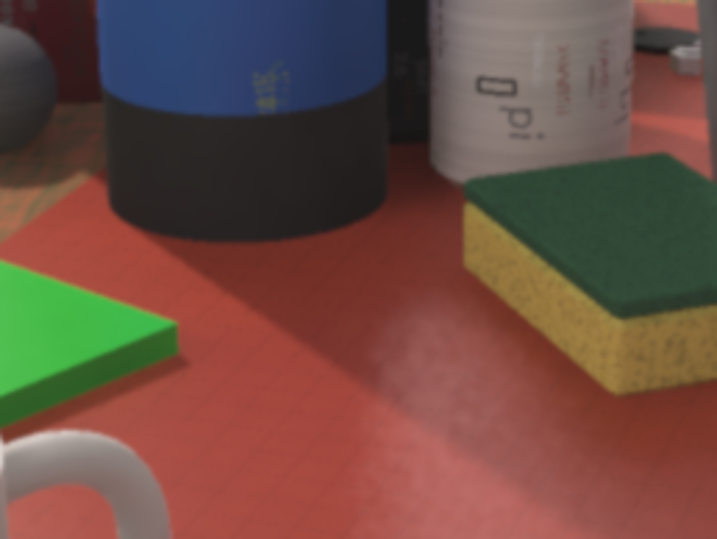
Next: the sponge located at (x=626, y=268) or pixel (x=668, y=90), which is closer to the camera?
the sponge located at (x=626, y=268)
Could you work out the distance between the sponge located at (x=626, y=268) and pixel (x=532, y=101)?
about 4.8 in
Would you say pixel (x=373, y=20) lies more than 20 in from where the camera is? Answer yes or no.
yes
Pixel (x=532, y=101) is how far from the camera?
about 28.8 in
